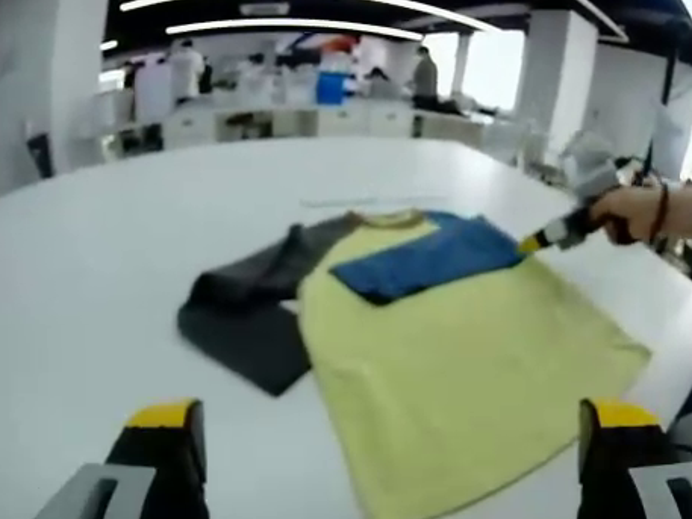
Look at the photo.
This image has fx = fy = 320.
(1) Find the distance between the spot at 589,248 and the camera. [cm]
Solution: Somewhere near 49.0 centimeters.
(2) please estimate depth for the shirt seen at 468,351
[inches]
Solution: Looks like 11.1 inches.
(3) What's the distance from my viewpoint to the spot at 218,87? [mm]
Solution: I'd estimate 4602 millimeters.
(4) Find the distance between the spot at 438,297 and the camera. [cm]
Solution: It's roughly 35.2 centimeters from the lens.
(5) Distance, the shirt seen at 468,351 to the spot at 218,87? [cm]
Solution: It's about 575.2 centimeters.
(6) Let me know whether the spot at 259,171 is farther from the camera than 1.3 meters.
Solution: No.
